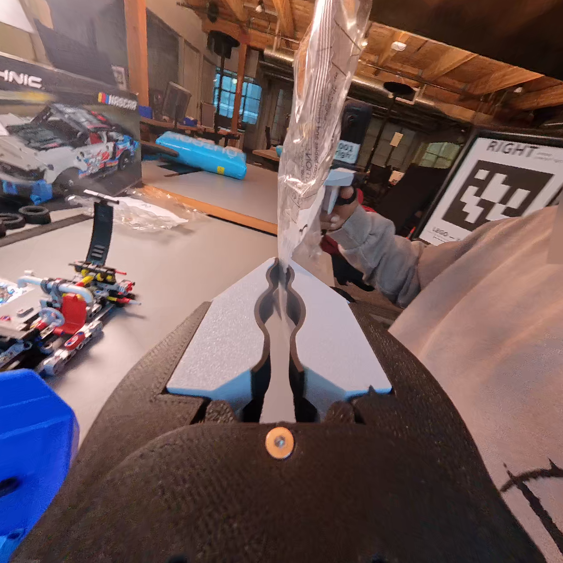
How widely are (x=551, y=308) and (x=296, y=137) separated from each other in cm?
25.2

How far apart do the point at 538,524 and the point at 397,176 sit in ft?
17.826

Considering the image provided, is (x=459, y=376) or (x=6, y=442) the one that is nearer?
(x=6, y=442)

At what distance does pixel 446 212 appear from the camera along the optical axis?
2.076ft

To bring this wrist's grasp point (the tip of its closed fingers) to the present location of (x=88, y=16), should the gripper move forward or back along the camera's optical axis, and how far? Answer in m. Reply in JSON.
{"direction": "forward", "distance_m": 0.311}

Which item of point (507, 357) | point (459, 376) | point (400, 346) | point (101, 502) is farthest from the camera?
point (459, 376)

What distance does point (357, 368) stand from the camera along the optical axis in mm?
70

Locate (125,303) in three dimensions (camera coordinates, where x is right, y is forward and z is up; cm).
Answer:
(-23.2, 35.0, -3.2)

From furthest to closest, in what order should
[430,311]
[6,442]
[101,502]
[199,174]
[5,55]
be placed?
[199,174] → [5,55] → [430,311] → [6,442] → [101,502]

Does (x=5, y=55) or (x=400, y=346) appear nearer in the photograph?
(x=400, y=346)

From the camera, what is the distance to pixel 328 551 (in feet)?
0.123

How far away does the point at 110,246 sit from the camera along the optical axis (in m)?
0.468

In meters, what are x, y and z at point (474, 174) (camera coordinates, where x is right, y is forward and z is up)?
(0.469, 0.576, 0.261)

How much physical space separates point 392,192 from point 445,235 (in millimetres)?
824

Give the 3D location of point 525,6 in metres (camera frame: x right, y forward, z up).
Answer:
(2.664, 2.581, 3.003)

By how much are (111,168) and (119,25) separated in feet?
14.581

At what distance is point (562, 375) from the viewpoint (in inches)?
6.51

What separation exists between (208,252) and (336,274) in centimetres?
65.2

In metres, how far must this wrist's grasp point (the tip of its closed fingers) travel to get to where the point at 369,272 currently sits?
0.379

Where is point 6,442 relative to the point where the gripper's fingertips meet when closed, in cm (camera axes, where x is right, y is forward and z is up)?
(-18.7, 0.7, -12.3)

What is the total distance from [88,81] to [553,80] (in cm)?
755.4

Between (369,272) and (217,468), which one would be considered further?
(369,272)

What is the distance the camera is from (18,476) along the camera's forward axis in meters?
0.176

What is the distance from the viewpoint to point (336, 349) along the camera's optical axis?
0.076 m

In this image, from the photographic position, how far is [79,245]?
442mm

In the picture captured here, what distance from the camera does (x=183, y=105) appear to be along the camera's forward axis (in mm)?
2587

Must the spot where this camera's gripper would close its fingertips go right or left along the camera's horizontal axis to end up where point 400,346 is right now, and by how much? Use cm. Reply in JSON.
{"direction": "right", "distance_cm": 3.9}
